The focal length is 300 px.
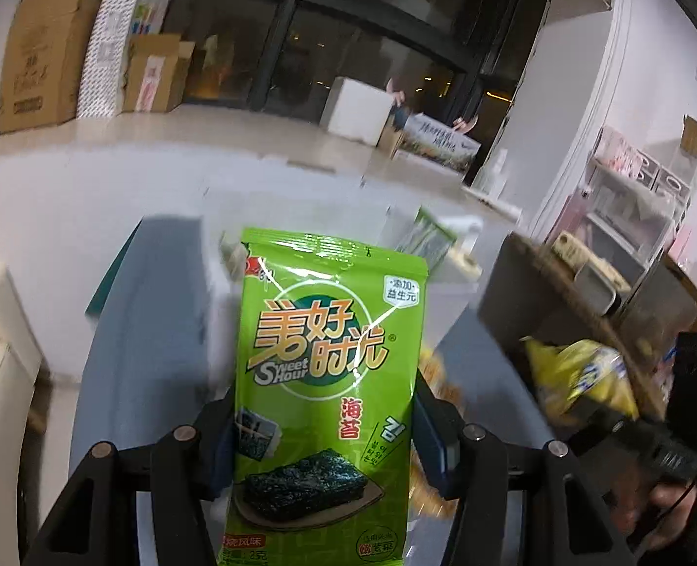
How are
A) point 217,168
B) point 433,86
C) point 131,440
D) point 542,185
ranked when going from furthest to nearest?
point 433,86 > point 542,185 > point 217,168 > point 131,440

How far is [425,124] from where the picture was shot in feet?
2.60

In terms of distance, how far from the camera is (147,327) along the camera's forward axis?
0.27m

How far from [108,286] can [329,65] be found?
918mm

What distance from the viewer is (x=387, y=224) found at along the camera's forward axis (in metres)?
0.48

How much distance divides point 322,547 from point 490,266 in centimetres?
85.7

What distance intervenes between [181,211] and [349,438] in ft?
1.60

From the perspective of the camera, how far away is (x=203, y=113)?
2.088ft

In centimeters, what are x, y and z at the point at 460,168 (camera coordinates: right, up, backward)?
(38.6, 39.1, -93.0)

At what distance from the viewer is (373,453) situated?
93 mm

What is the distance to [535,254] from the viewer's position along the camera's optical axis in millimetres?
661

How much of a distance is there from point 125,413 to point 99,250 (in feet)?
1.30

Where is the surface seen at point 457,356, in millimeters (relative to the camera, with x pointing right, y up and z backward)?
(162, -107, -416)

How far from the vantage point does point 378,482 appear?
0.09 m

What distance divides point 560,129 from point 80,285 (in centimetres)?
126.9

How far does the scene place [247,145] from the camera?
475 mm

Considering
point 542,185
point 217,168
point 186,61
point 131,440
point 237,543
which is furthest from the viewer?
point 542,185

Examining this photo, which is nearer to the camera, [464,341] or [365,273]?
[365,273]

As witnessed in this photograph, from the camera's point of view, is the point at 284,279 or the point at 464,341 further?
the point at 464,341

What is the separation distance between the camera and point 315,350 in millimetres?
96

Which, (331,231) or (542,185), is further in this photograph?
(542,185)

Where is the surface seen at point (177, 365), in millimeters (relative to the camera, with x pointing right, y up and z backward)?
(-166, -80, -253)

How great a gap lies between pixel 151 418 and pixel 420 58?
1.24 metres
